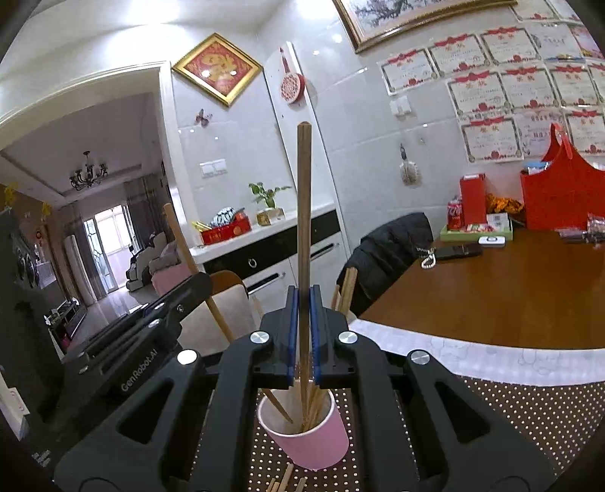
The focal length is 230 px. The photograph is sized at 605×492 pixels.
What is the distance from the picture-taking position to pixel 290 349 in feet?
0.25

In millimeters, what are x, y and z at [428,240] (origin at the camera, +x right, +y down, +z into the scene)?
(484, 29, 814)

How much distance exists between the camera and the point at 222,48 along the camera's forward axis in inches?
49.85

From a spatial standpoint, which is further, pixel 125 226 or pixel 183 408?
pixel 125 226

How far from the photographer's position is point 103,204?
4.04 m

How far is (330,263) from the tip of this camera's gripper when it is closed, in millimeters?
1333

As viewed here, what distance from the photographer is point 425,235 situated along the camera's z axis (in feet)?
2.70

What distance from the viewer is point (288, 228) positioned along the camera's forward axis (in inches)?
49.04

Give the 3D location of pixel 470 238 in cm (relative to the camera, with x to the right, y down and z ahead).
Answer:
(60.0, 1.9, 68.4)

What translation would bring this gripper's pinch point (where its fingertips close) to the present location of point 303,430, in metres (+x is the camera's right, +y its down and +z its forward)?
(-0.001, 0.185, 0.064)

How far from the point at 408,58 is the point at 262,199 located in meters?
1.18

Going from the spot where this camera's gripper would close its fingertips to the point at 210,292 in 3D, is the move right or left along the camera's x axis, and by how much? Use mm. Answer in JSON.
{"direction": "left", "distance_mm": 69}

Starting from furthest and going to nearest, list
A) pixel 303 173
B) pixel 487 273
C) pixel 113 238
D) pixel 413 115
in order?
pixel 113 238, pixel 413 115, pixel 487 273, pixel 303 173

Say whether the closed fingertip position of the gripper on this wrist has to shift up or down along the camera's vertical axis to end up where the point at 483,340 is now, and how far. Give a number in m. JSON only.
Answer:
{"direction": "down", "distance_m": 0.150}

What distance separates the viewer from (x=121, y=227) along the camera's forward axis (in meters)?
4.48

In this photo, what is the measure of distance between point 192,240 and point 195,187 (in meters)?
0.31

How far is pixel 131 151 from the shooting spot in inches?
126.57

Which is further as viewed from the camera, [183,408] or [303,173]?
[303,173]

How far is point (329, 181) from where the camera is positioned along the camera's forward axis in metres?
1.48

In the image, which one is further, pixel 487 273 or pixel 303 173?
pixel 487 273

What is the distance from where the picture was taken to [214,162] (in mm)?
1316

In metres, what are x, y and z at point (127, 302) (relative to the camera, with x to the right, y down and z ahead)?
(-3.458, 1.365, 3.468)

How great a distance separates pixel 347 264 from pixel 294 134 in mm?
1166

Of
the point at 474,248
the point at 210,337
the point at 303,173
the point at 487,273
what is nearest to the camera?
the point at 303,173

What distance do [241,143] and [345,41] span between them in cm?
94.0

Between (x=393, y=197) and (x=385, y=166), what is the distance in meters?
0.17

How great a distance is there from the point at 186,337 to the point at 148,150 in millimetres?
4216
